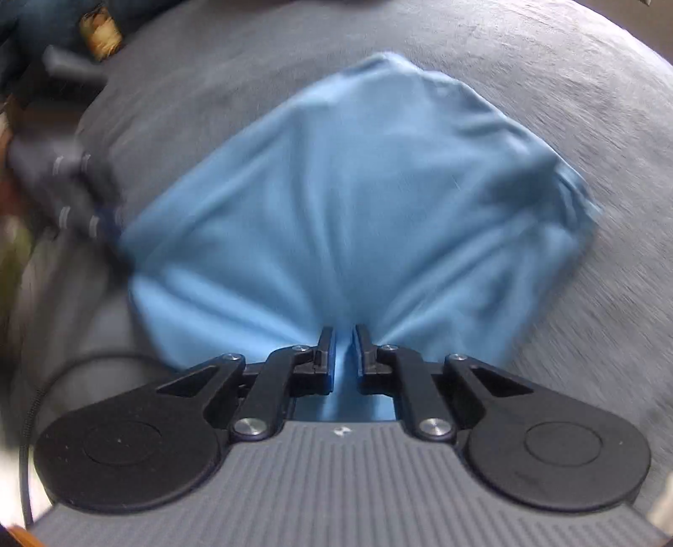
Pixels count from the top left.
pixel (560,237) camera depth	13.6 cm.
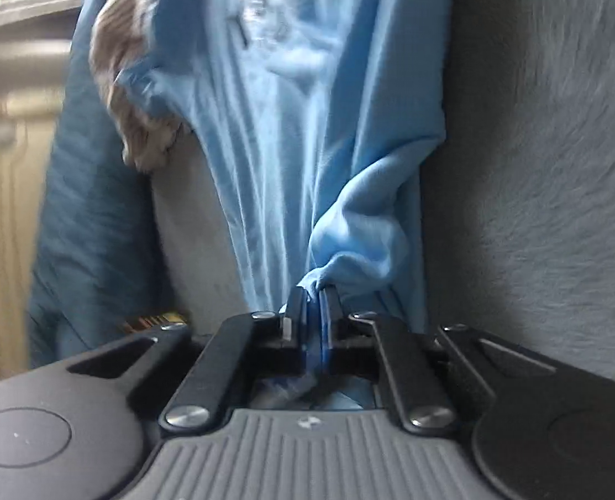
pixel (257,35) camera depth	28.8 cm.
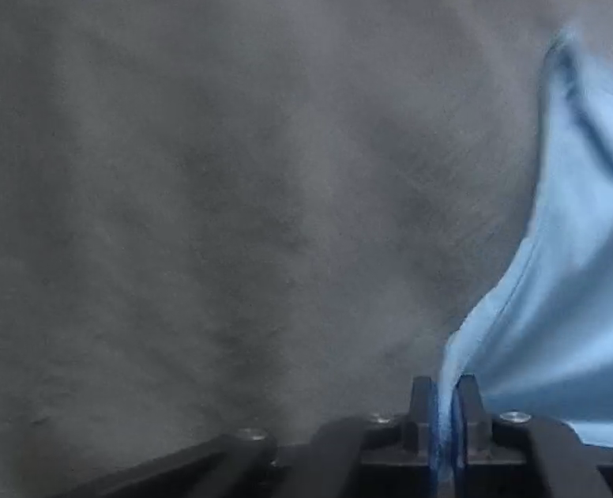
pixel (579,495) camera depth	6.9 cm.
